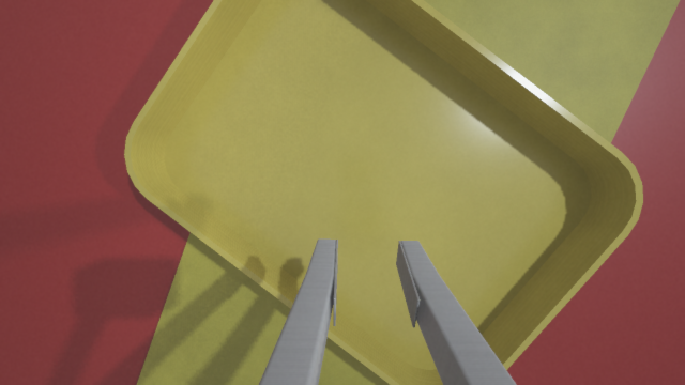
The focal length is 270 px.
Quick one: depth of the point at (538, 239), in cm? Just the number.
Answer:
18.2
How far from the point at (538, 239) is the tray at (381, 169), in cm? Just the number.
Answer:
11.7
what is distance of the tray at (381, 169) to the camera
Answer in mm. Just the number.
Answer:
184
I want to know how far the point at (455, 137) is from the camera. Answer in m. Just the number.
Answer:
0.180
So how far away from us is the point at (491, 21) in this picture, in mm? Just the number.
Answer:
176
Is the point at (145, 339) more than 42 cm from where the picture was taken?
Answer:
Nope.
